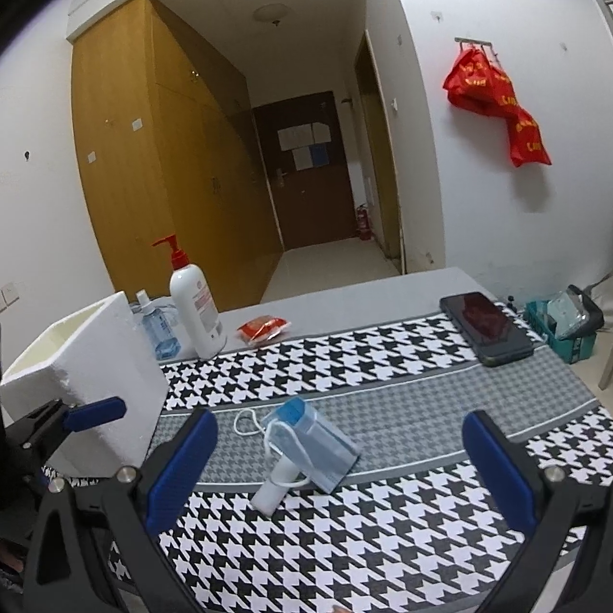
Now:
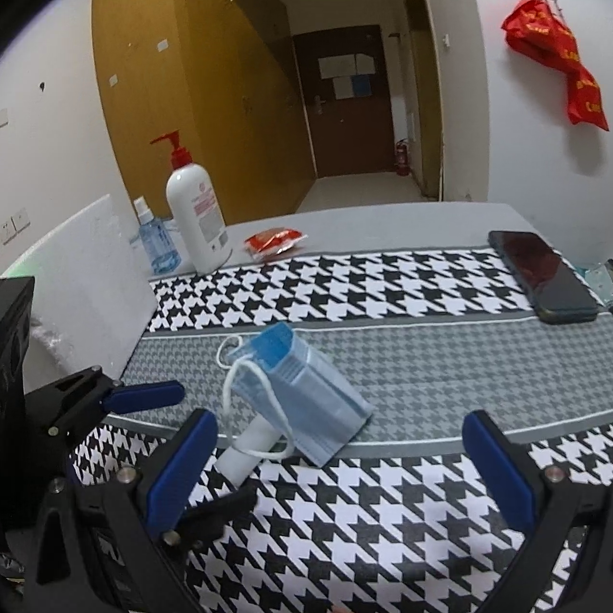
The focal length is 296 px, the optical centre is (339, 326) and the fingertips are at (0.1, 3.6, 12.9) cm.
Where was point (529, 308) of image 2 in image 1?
[474, 358]
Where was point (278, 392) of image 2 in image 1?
[301, 439]
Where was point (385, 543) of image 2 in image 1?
[384, 536]
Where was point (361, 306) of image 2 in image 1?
[342, 378]
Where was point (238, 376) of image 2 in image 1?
[273, 432]
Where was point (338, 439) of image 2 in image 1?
[339, 472]
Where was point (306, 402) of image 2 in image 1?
[317, 446]
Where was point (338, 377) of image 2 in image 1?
[335, 429]
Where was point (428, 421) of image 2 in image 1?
[401, 453]
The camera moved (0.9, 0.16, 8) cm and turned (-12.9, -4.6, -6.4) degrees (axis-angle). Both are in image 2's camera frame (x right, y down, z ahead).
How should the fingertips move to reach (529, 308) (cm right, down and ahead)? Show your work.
In image 1: (474, 358)
Lens distortion: too large to triangulate
Estimated depth ≈ 23.3 cm
Right of the camera ≈ 17.7 cm
Down from the camera ≈ -1.7 cm
From the fingertips = (right, down, depth) - fingertips = (17.7, -1.7, 23.3) - (0.1, 3.6, 12.9) = (17.6, -5.3, 10.4) cm
Would the fingertips close on that exact spot? no
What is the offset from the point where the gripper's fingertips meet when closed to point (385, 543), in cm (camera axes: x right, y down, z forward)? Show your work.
In image 1: (384, 536)
Lens distortion: too large to triangulate
Estimated depth ≈ 12.4 cm
Right of the camera ≈ 2.4 cm
Down from the camera ≈ 11.4 cm
From the fingertips = (right, down, depth) - fingertips = (2.4, 11.4, 12.4) - (0.1, 3.6, 12.9) = (2.3, 7.8, -0.5) cm
Would the fingertips close on that exact spot? no
